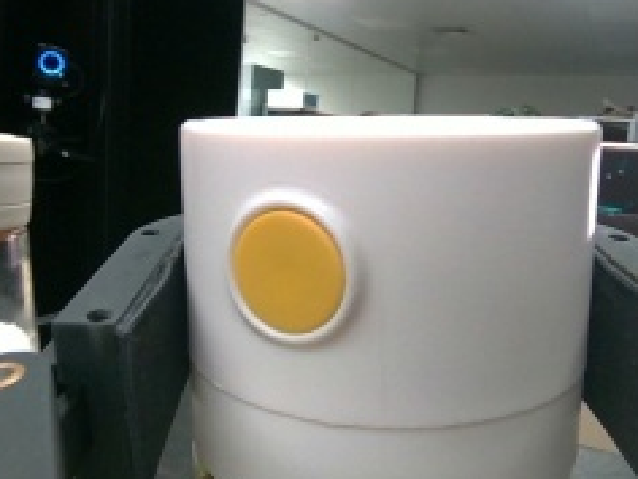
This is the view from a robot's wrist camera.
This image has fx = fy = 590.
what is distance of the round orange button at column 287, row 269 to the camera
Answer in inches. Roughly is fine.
3 in.

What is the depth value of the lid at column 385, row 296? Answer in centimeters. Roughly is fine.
7 cm.

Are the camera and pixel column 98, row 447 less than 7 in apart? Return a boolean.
True

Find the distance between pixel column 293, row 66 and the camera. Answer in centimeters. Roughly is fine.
499 cm.

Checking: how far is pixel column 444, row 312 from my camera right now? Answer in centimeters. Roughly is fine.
7 cm.

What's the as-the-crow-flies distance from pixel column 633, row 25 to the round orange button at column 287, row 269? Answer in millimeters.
5015 mm.

